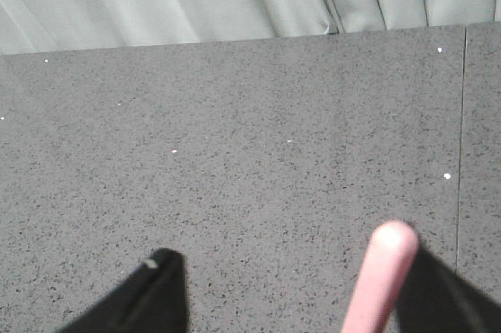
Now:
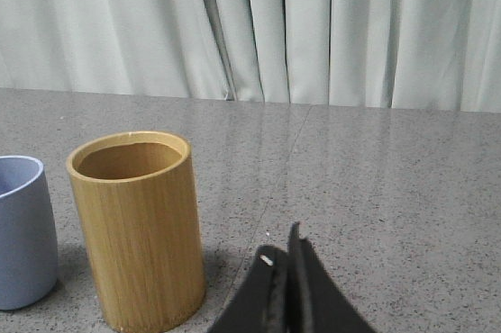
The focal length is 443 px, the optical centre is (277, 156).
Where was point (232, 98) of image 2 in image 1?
[335, 31]
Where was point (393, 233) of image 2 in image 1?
out of view
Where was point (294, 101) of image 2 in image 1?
[434, 22]
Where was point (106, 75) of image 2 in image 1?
[162, 21]
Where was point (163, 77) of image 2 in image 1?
[235, 15]
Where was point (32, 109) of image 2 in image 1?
[85, 90]
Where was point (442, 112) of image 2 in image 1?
out of view
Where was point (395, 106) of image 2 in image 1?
out of view
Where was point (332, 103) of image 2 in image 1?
[500, 17]
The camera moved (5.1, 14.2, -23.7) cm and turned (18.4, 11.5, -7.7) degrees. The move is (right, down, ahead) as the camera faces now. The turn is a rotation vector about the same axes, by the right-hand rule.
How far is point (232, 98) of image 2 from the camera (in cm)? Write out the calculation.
In image 1: (335, 31)
Lens distortion: small
Corrected for the turn = (335, 31) rotated by (-18.4, -11.5, 7.7) degrees = (251, 179)
Parallax in y = 179 − 98 = 81 px
Pixels from centre = 179 − 156 = 23 px
Depth = (focal length × move down − pixels from centre × move ahead) / parallax = (443 × 14.2 − 23 × (-23.7)) / 81 = (6290.6 − (-545.1)) / 81 = 6835.7 / 81 = 84.4 cm
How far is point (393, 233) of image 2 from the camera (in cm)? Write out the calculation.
In image 1: out of view, so can't triangulate
Depth ≈ 43.7 cm
